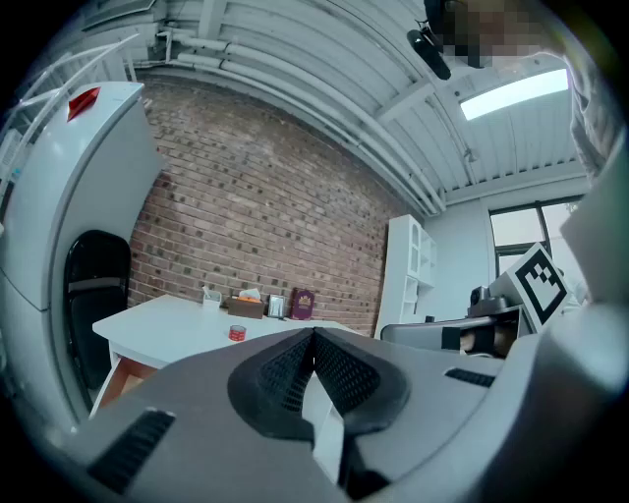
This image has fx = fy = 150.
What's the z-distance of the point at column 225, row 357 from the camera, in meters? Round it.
0.06
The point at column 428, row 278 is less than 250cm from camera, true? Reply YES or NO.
YES
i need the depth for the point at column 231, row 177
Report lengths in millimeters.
897
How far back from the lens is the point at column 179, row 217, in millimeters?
719
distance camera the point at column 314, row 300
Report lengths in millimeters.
1145
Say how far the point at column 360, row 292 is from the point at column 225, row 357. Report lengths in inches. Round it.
58
